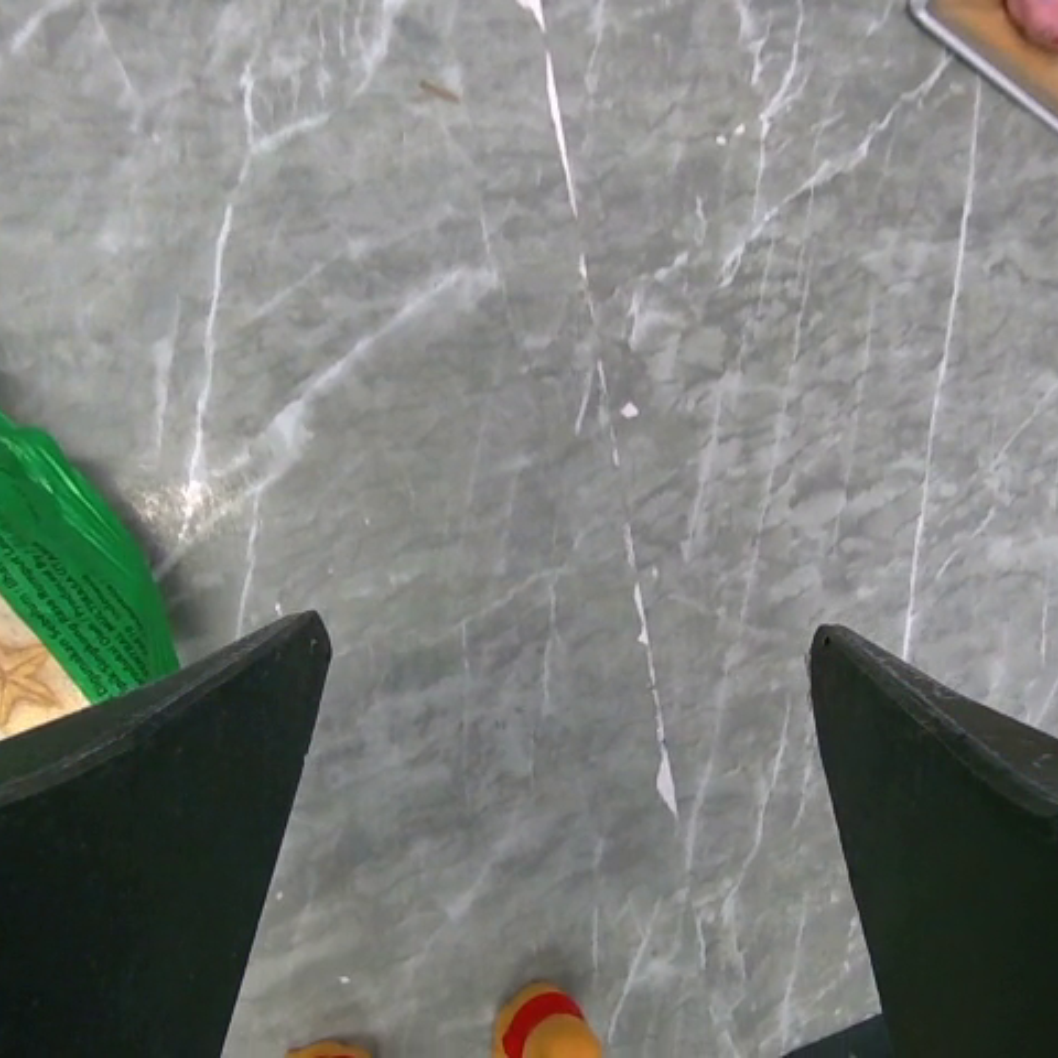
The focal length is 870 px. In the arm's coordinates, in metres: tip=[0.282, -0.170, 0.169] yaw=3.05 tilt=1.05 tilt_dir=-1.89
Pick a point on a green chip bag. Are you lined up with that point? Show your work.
Green chip bag: pixel (31, 616)
Where the gripper would land, going straight down: (414, 636)
Offset right in the image: about -0.098 m
Offset up in the image: about 0.003 m
Image right, in the arm's axes = (cos(yaw), sin(yaw)) = (cos(3.05), sin(3.05)) = (-0.996, 0.091)
Image up, in the arm's axes = (-sin(yaw), cos(yaw)) = (-0.091, -0.996)
Move = offset right * image right + offset up * image up = -0.098 * (-0.996, 0.091) + 0.003 * (-0.091, -0.996) = (0.097, -0.012) m
Target = tip + move = (0.282, -0.170) + (0.097, -0.012) = (0.379, -0.182) m
Distance to move = sqrt(0.097^2 + (-0.012)^2) = 0.098 m
Lined up (within 0.02 m)? 0.098 >= 0.02, so no
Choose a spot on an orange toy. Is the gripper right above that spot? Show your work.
Orange toy: pixel (541, 1023)
Where the gripper would land, going straight down: (414, 636)
Offset right in the image: about 0.040 m
Offset up in the image: about -0.121 m
Image right, in the arm's axes = (cos(yaw), sin(yaw)) = (cos(3.05), sin(3.05)) = (-0.996, 0.091)
Image up, in the arm's axes = (-sin(yaw), cos(yaw)) = (-0.091, -0.996)
Move = offset right * image right + offset up * image up = 0.040 * (-0.996, 0.091) + (-0.121) * (-0.091, -0.996) = (-0.029, 0.124) m
Target = tip + move = (0.282, -0.170) + (-0.029, 0.124) = (0.253, -0.046) m
Distance to move = sqrt((-0.029)^2 + 0.124^2) = 0.127 m
Lined up (within 0.02 m)? 0.127 >= 0.02, so no
